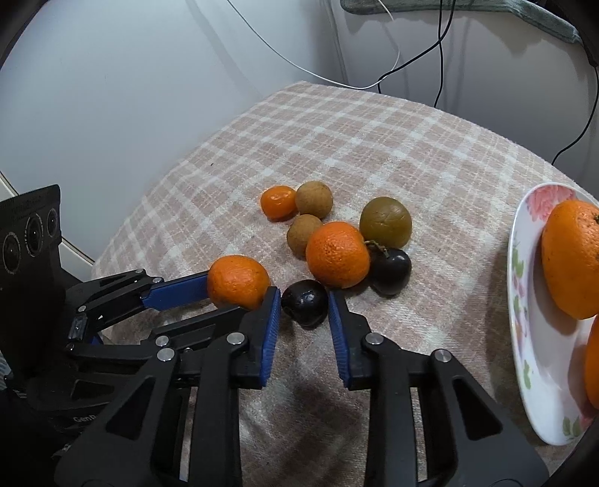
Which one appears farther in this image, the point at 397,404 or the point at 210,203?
the point at 210,203

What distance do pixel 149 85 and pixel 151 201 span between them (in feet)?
0.533

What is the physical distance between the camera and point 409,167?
172mm

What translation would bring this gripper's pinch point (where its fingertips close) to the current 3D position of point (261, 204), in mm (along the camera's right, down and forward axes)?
(-32, -62, 46)

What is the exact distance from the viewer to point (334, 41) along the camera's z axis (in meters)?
0.360

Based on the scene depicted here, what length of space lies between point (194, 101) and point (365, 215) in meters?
0.301

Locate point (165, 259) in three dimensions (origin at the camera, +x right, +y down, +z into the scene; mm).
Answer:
(-124, 21, 184)

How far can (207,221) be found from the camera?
198 mm

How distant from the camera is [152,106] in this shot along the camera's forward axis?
0.748ft

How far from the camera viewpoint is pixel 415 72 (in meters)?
0.310

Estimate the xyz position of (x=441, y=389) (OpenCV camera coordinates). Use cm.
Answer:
(4.2, 4.6, 4.8)

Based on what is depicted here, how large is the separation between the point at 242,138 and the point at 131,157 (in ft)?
0.536

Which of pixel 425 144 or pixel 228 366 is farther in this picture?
pixel 425 144

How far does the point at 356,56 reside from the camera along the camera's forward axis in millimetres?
368

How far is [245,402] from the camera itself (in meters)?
0.105

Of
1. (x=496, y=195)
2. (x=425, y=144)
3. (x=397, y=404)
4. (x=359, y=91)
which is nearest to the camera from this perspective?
(x=397, y=404)

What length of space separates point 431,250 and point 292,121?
22.2cm

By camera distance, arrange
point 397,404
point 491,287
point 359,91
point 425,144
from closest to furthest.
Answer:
point 397,404
point 491,287
point 425,144
point 359,91

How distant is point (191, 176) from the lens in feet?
0.838

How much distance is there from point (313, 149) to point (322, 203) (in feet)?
0.288

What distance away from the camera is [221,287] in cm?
11.8

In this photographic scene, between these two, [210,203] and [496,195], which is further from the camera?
[210,203]

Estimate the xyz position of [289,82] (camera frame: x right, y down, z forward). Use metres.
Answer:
(-0.023, -0.285, 0.358)

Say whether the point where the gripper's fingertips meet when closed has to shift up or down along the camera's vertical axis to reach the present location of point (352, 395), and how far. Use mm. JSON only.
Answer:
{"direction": "down", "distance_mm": 44}

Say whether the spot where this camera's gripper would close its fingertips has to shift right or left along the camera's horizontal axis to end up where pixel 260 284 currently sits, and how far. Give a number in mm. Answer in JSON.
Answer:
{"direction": "left", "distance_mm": 23}

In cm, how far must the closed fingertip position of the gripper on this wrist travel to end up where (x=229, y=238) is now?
8.4

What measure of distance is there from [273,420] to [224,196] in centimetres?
19.0
